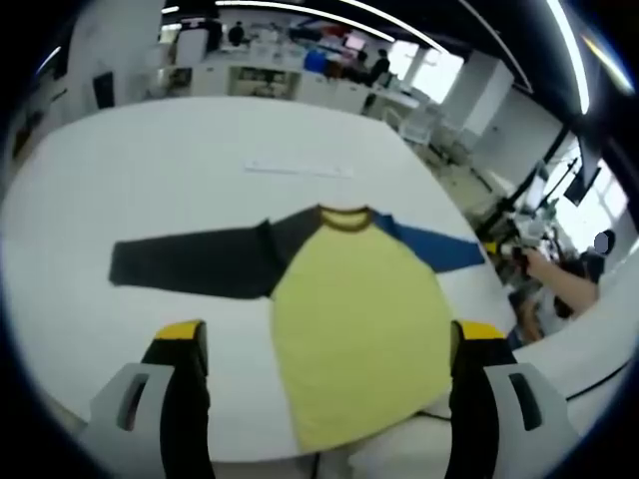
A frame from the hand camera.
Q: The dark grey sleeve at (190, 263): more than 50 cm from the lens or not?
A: no
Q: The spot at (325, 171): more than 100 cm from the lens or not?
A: no
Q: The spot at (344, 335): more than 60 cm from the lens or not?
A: no
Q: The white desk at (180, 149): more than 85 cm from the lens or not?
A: no
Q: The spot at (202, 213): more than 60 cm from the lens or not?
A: no
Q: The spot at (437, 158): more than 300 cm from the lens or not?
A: yes
